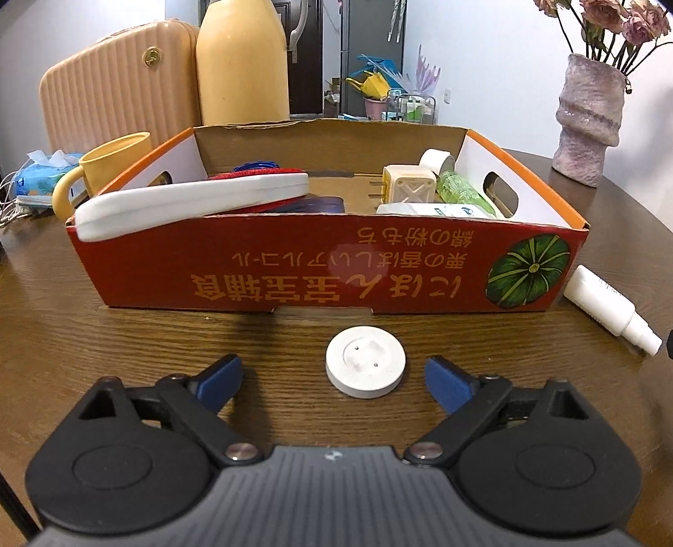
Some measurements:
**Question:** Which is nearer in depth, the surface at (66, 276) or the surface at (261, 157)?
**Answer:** surface at (66, 276)

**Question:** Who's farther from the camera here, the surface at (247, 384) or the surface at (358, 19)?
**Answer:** surface at (358, 19)

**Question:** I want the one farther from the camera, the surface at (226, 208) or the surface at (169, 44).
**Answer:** surface at (169, 44)

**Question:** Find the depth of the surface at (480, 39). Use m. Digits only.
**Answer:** 1.067

